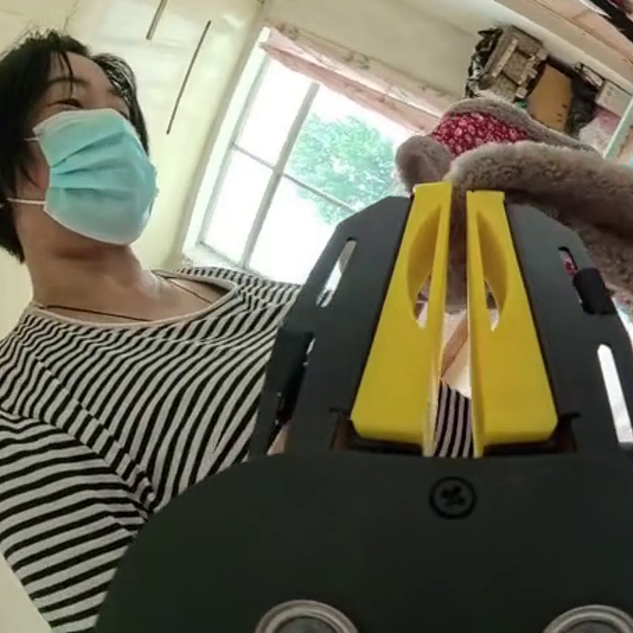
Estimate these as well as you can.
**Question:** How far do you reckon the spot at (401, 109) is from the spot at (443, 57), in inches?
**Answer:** about 26.0 inches

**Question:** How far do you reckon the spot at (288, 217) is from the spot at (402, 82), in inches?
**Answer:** about 84.6 inches

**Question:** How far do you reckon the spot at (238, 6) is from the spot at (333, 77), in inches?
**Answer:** about 48.6 inches

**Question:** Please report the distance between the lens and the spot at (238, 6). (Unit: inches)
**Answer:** about 122.8 inches

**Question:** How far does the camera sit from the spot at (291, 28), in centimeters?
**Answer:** about 336.2 centimeters

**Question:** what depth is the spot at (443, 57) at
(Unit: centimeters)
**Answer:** about 294.7 centimeters

